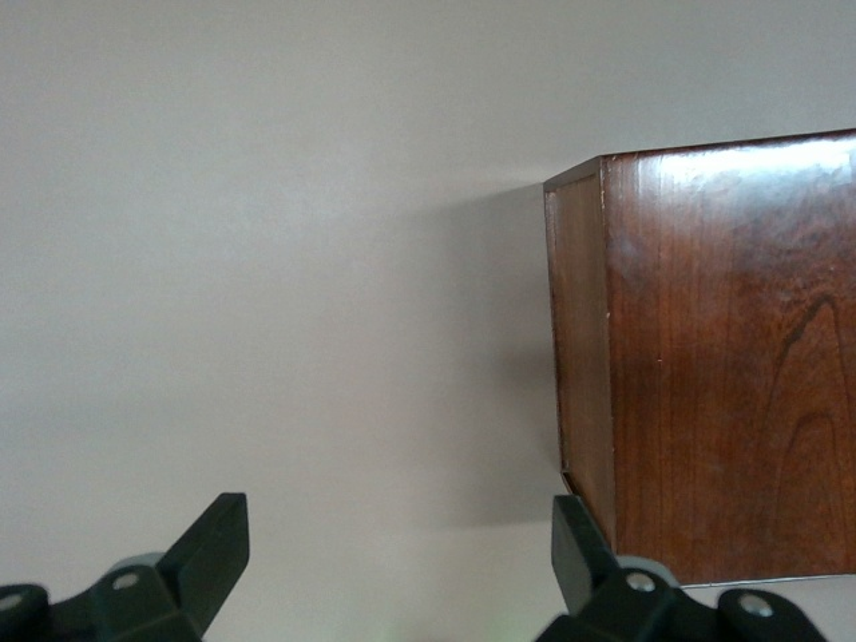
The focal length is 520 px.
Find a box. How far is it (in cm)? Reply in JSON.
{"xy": [709, 347], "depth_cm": 38.1}
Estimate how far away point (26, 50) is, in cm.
55.7
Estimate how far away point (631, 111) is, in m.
0.554
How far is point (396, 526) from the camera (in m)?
0.645
